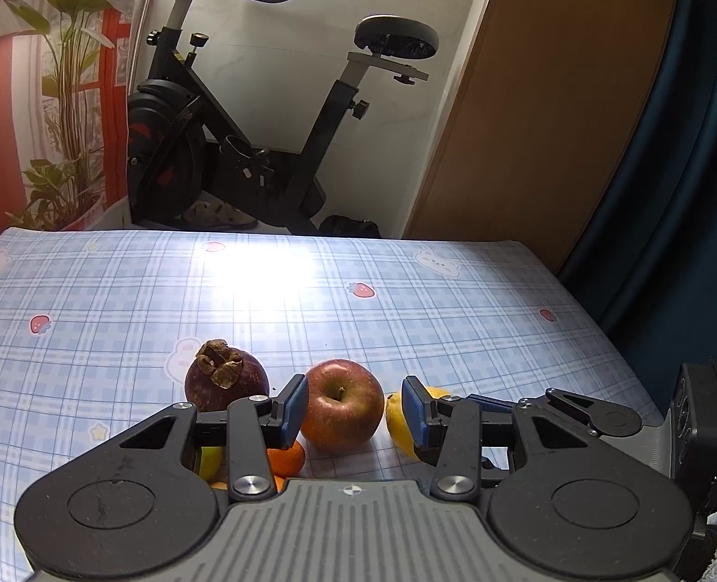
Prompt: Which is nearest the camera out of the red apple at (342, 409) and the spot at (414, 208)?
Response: The red apple at (342, 409)

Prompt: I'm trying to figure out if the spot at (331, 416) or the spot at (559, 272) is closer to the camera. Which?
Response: The spot at (331, 416)

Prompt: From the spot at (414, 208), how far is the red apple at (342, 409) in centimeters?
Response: 48.1 centimeters

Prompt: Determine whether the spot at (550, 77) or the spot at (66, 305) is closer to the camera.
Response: The spot at (66, 305)

